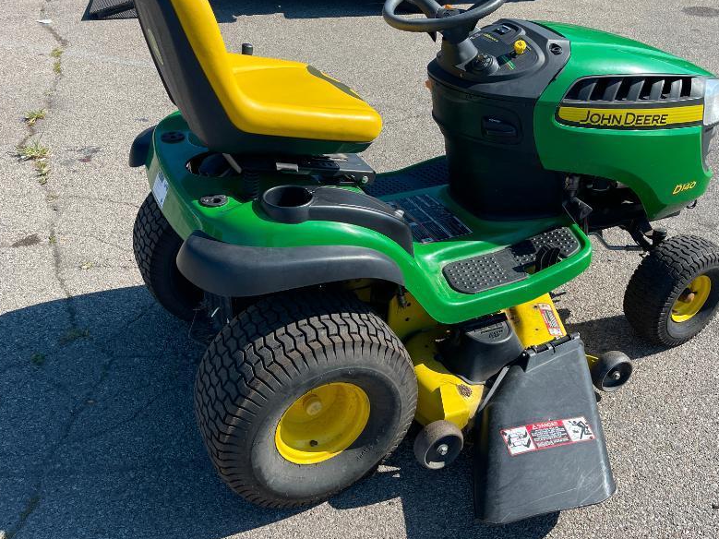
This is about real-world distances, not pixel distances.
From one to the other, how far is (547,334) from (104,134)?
3.40 m

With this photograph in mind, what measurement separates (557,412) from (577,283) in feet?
3.89

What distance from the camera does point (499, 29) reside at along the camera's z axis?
2841mm

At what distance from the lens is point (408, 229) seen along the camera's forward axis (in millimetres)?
2414

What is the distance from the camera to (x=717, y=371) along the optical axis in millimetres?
3023

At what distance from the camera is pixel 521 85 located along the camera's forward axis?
8.48 feet

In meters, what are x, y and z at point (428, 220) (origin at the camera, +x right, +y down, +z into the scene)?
(0.27, -0.19, 2.90)

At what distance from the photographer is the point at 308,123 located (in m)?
2.25

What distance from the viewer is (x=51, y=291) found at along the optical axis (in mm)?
3556

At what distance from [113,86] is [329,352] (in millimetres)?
4168

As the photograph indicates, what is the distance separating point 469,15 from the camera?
2.47m

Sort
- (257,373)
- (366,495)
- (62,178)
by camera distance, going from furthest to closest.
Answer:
(62,178) > (366,495) > (257,373)

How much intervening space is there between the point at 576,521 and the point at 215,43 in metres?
1.83

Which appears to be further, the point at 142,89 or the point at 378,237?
the point at 142,89

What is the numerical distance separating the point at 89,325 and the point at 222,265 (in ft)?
5.01

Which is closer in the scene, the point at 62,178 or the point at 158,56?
the point at 158,56

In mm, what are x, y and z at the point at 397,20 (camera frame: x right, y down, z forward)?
(128, -837, 2528)

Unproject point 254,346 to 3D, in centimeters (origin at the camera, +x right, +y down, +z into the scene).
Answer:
(-30, 22, 217)

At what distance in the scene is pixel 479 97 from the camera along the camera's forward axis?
264 cm

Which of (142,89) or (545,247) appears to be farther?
(142,89)

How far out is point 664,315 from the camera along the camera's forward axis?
9.80ft

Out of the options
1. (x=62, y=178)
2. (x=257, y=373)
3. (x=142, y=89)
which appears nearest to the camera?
(x=257, y=373)

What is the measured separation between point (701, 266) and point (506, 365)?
0.94 meters
